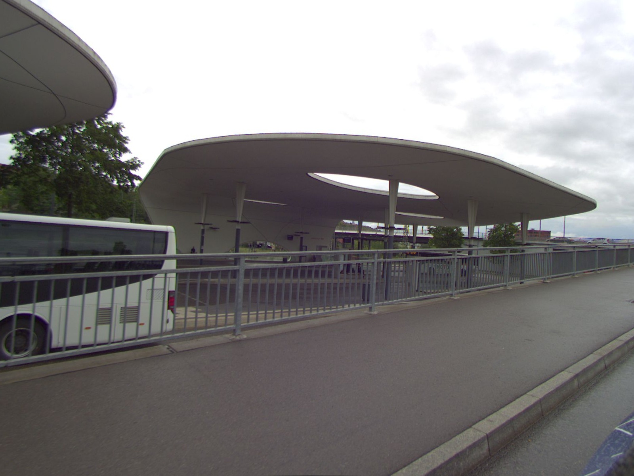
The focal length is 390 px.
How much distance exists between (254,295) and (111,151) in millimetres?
11761

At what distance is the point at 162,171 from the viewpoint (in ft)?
94.9

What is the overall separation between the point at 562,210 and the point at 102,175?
3504cm

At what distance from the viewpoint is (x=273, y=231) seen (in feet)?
179

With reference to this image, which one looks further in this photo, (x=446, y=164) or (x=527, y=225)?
(x=527, y=225)

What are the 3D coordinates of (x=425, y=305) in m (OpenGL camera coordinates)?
(5.98, -3.57, -21.72)

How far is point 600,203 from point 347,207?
22206 mm

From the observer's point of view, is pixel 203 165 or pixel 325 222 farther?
pixel 325 222

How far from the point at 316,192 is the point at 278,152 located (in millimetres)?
12975

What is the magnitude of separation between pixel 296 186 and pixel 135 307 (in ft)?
68.8

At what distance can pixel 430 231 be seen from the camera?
78.8m

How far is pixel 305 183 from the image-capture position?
1157 inches

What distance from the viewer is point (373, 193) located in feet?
111

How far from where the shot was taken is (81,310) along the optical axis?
8.87 meters

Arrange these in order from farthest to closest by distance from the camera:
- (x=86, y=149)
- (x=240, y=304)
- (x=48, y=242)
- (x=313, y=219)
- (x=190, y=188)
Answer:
(x=313, y=219) > (x=190, y=188) > (x=86, y=149) > (x=240, y=304) > (x=48, y=242)

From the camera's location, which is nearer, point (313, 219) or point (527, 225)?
point (527, 225)

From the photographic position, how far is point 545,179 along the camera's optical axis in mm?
24001

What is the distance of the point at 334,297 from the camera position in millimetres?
22056

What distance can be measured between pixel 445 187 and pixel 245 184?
13587 millimetres

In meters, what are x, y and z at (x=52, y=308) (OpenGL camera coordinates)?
(-5.76, -1.48, -8.49)

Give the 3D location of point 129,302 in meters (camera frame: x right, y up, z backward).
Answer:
(-4.56, -1.51, -9.53)

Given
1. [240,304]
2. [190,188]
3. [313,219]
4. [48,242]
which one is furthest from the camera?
[313,219]

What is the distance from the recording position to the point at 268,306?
17.2 metres
